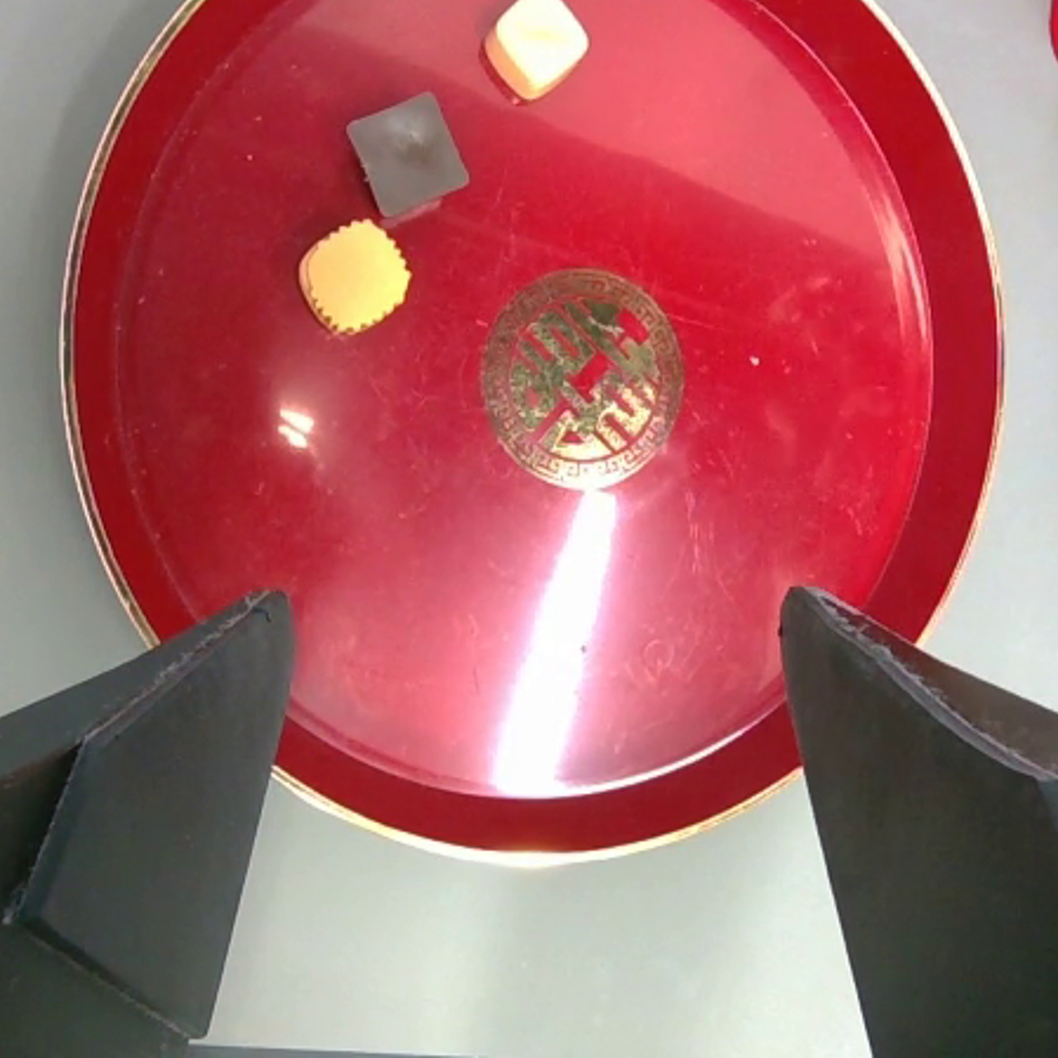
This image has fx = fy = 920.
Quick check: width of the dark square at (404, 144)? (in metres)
0.026 metres or so.
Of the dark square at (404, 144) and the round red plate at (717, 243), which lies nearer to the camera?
The dark square is nearer.
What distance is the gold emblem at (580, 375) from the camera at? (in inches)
Around 11.7 inches.
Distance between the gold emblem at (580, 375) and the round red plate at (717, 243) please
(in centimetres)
Best guess: 6.7 centimetres.
